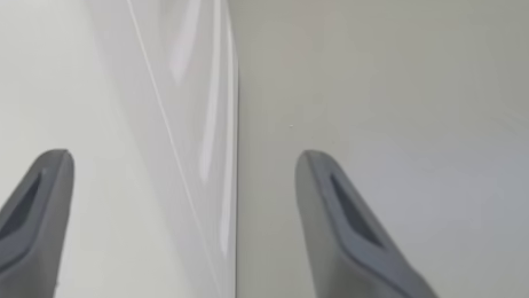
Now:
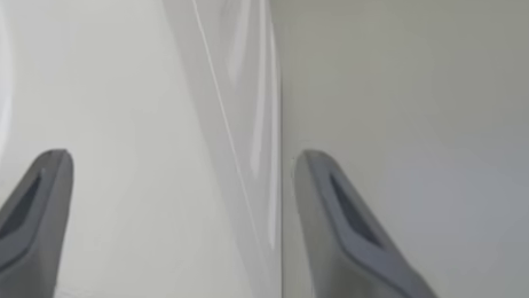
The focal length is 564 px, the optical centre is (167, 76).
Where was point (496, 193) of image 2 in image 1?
[454, 192]
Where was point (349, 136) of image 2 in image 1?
[306, 134]
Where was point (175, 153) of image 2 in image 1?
[103, 162]
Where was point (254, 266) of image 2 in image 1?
[199, 279]
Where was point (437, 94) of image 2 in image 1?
[396, 90]
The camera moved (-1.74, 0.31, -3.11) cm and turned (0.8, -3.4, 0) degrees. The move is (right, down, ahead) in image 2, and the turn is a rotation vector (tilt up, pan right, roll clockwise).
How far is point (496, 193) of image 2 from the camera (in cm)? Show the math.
In image 1: (454, 192)
Lens distortion: small
Without the rotation = (454, 192) rotated by (-0.8, 3.4, 0) degrees = (498, 204)
Parallax in y = 204 − 193 = 11 px
Pixels from centre = 204 − 76 = 128 px
Depth = (focal length × move down − pixels from centre × move ahead) / parallax = (564 × 0.31 − 128 × (-3.11)) / 11 = (174.84 − (-398.08)) / 11 = 572.92 / 11 = 52.1 cm
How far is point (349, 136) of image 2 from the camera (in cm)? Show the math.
In image 1: (306, 134)
Lens distortion: small
Without the rotation = (306, 134) rotated by (-0.8, 3.4, 0) degrees = (342, 143)
Parallax in x = 342 − 349 = -7 px, too small to triangulate
Estimated depth ≈ 62.4 cm
